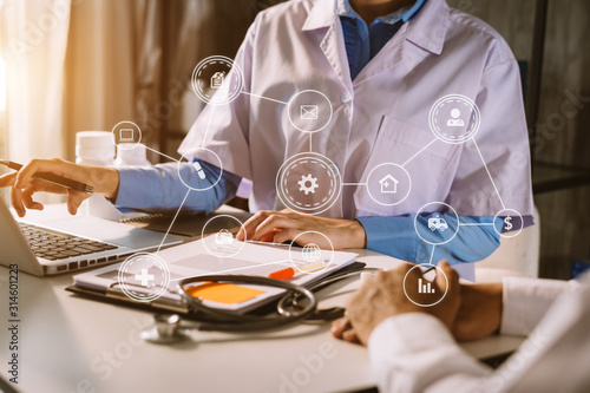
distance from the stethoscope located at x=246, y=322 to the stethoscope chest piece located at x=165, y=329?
About 3.7 inches.
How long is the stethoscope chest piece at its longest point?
About 2.2 inches.
